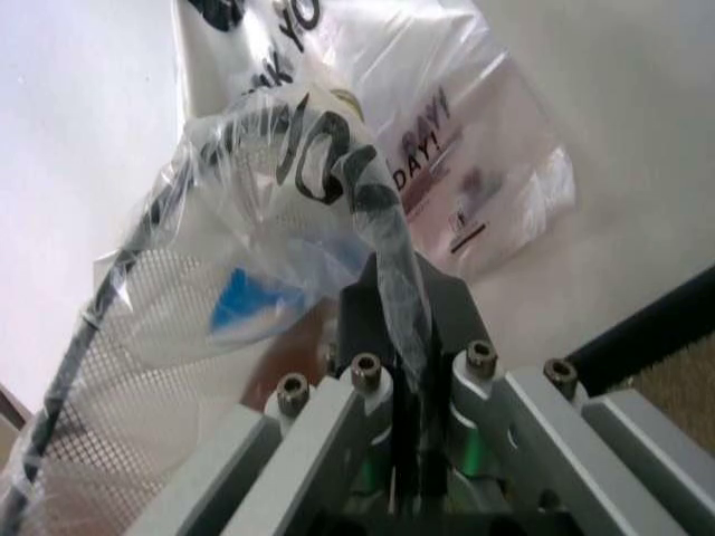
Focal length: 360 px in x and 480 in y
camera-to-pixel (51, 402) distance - 7.1 in
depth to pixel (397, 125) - 12.6 in
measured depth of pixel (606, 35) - 11.9 in
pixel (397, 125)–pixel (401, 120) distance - 0.2 in
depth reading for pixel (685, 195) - 13.0 in
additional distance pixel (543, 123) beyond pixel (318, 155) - 6.0 in
